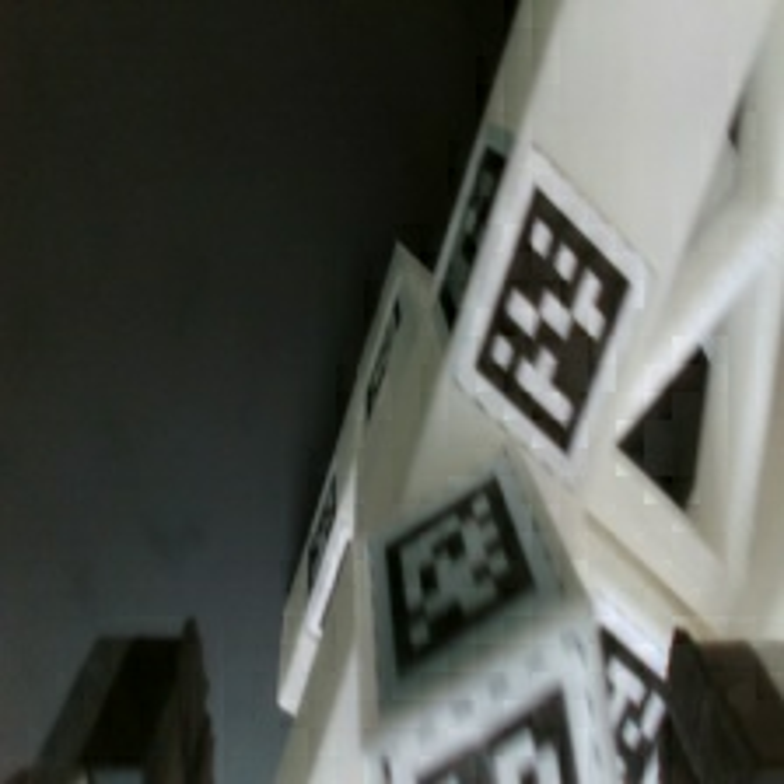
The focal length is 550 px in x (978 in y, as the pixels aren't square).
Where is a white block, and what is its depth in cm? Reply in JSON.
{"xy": [484, 656], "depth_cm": 7.0}
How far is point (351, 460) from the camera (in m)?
0.17
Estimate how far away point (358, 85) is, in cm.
18.4
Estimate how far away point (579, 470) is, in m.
0.10
